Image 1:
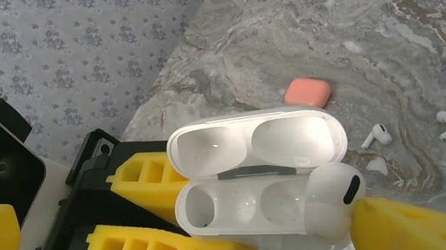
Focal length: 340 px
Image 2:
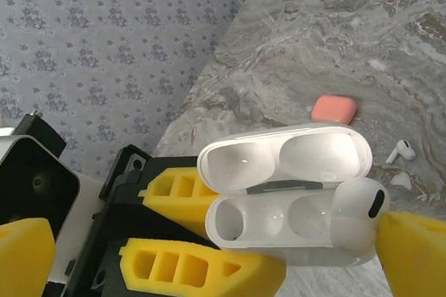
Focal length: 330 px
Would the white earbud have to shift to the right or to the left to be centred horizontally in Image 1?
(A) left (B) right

(A)

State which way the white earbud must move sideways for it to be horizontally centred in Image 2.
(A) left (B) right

(A)

